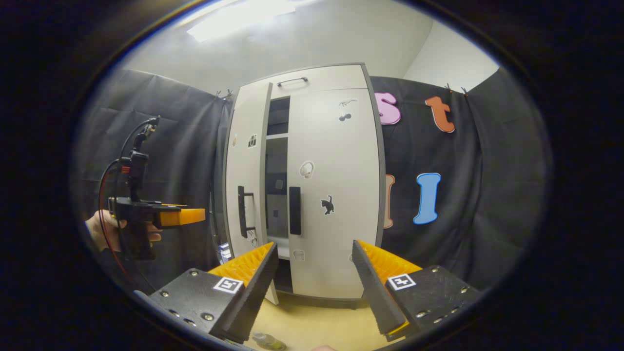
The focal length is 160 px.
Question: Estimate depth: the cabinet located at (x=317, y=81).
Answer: approximately 0.475 meters

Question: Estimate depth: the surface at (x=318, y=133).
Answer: approximately 0.441 meters

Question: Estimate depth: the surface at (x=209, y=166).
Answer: approximately 0.815 meters

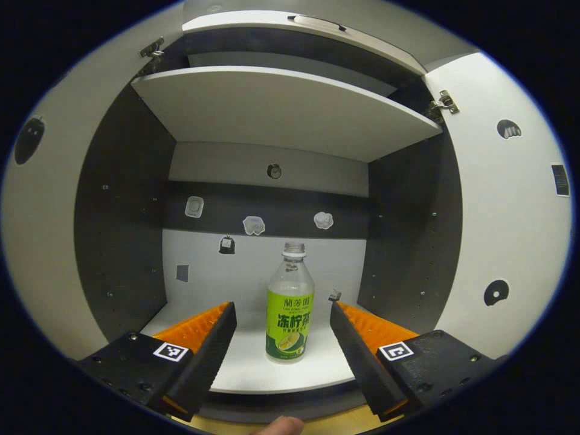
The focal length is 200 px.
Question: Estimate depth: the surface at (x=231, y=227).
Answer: approximately 0.405 meters

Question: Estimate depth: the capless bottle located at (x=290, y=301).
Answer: approximately 0.215 meters

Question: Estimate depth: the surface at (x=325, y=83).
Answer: approximately 0.190 meters

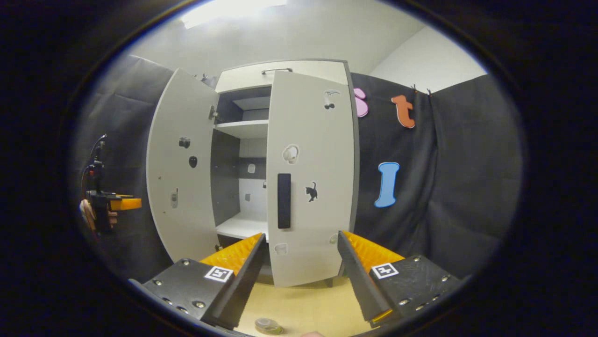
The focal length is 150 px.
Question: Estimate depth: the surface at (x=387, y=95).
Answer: approximately 0.749 meters

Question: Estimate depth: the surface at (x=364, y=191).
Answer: approximately 0.833 meters

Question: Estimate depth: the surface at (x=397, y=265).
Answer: approximately 0.063 meters

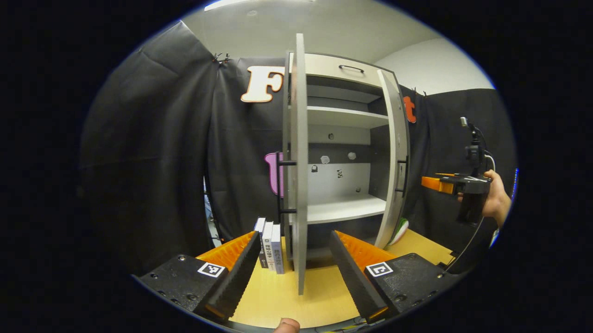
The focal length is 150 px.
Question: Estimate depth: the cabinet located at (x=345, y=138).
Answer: approximately 0.786 meters

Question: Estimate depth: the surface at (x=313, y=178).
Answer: approximately 0.791 meters

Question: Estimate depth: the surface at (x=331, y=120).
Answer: approximately 0.643 meters

